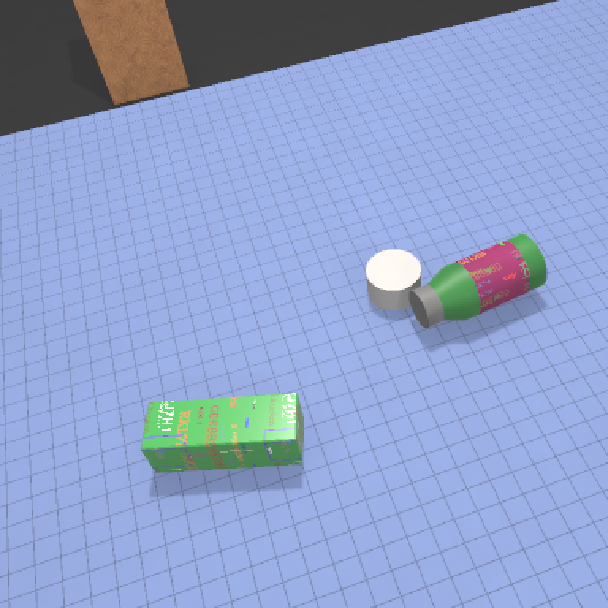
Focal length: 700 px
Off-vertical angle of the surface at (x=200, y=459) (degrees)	0
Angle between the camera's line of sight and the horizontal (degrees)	51
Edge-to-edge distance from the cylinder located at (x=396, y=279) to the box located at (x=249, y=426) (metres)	0.11
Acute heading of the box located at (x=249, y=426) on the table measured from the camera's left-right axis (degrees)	1
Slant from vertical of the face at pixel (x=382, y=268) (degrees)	90
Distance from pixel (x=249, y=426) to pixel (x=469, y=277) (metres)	0.19
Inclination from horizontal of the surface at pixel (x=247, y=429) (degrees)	0
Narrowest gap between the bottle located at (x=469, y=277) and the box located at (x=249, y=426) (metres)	0.11
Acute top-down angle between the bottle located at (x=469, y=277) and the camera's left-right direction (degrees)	24
